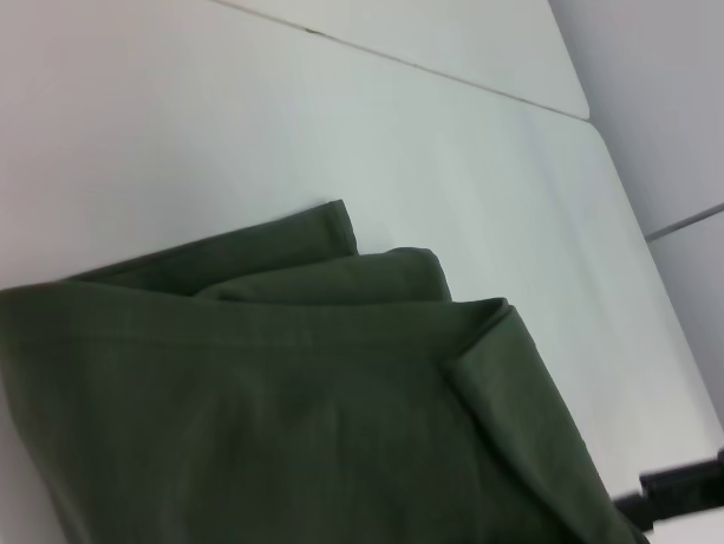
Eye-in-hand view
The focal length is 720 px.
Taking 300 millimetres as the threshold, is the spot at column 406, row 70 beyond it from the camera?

Yes

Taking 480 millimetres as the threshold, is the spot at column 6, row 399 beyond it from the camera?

No

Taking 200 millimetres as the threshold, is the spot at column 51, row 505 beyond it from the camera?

Yes

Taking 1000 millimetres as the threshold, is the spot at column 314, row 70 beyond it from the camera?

No

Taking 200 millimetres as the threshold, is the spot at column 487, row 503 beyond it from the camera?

Yes

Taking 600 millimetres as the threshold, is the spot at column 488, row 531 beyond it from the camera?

No

